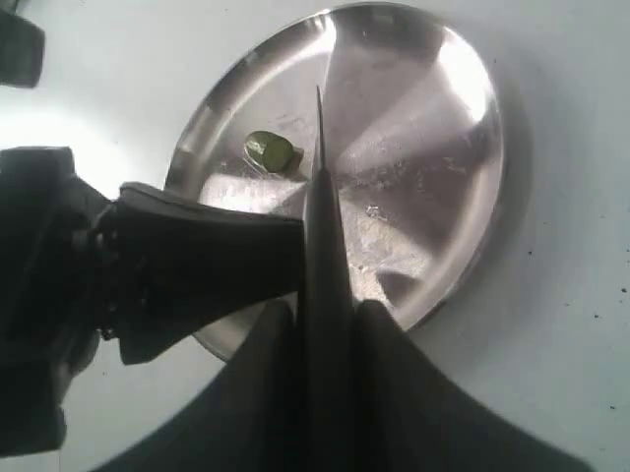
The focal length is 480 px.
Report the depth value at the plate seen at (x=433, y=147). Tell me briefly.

Roughly 12 inches from the viewpoint.

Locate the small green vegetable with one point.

(x=271, y=151)

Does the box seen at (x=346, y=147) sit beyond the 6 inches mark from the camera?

I don't see the box anywhere in the frame.

